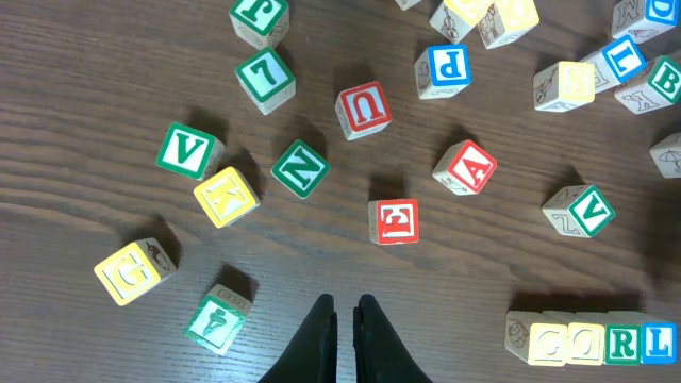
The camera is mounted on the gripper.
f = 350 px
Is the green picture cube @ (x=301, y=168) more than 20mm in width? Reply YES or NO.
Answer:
YES.
